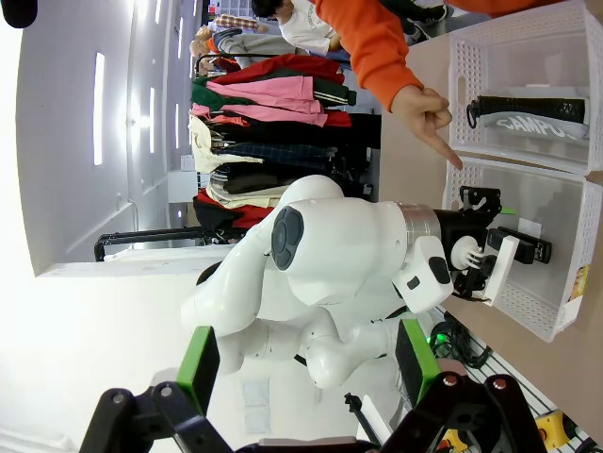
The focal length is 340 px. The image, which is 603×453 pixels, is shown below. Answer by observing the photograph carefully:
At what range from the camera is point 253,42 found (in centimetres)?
212.7

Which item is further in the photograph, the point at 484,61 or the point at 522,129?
the point at 484,61

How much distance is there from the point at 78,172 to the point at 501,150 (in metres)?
2.845

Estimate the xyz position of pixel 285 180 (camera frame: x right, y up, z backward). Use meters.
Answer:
(-0.107, 0.295, -1.999)

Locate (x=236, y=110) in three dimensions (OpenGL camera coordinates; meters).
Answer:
(-0.361, 0.645, -1.743)

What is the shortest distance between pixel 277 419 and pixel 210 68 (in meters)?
2.830

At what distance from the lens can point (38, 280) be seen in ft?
5.413

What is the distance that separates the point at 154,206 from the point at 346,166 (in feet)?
10.176

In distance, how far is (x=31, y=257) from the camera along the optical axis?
1.624 m

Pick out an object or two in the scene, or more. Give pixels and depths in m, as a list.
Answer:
- pencil case (528, 111): 0.337 m
- basket (464, 70): 0.501 m

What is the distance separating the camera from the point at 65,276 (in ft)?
5.697

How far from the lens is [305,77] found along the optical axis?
161.9 centimetres

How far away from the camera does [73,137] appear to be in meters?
2.186

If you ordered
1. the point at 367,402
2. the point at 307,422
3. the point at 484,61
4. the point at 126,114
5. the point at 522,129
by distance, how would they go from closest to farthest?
the point at 522,129 → the point at 484,61 → the point at 367,402 → the point at 307,422 → the point at 126,114

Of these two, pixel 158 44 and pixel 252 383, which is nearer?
pixel 252 383

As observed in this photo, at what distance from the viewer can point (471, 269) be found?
33.7 cm

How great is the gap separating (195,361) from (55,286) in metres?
2.188

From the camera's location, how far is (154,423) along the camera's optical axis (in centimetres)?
8.7
